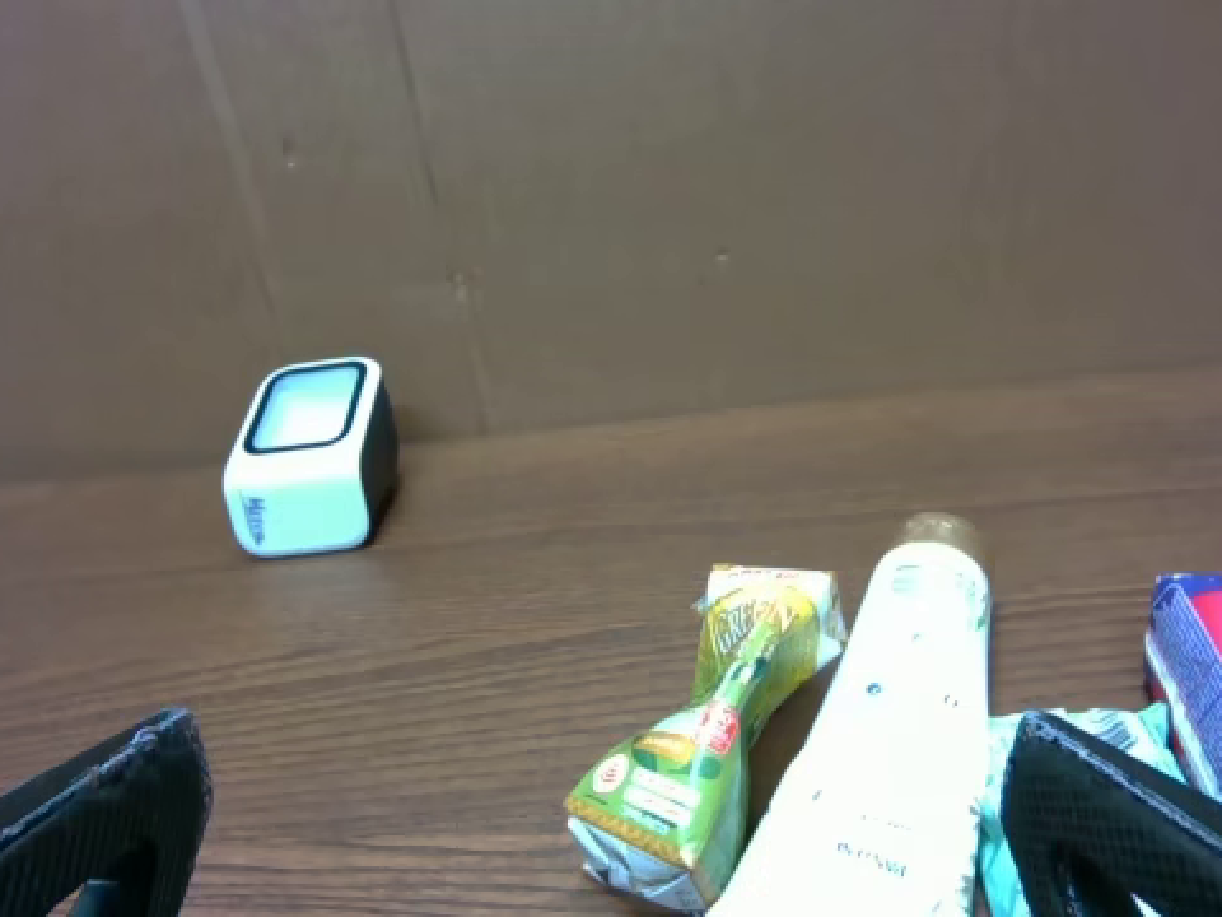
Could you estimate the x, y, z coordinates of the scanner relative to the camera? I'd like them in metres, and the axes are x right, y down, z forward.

(-0.176, 0.002, 0.507)

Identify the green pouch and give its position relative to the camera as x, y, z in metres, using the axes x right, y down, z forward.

(0.037, 0.092, 0.265)

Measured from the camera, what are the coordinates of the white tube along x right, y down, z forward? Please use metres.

(0.093, 0.096, 0.281)

